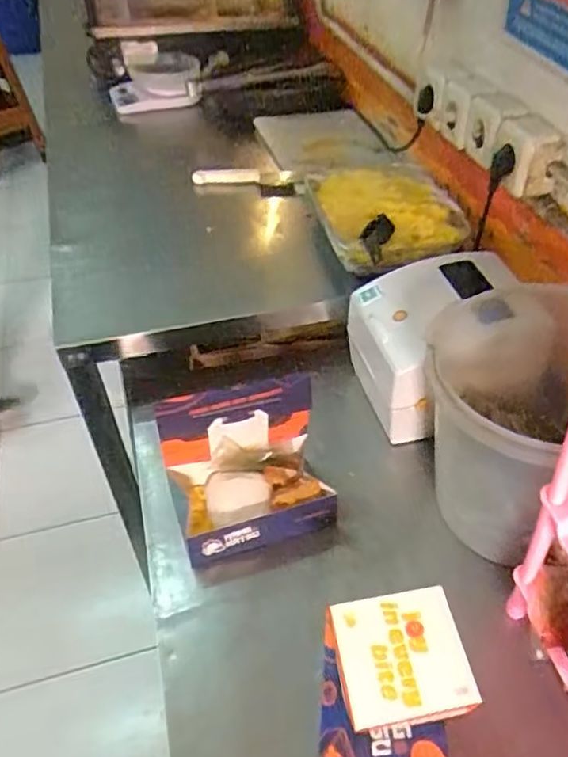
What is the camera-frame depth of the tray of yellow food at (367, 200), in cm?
103.0
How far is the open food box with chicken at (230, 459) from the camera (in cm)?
72.9
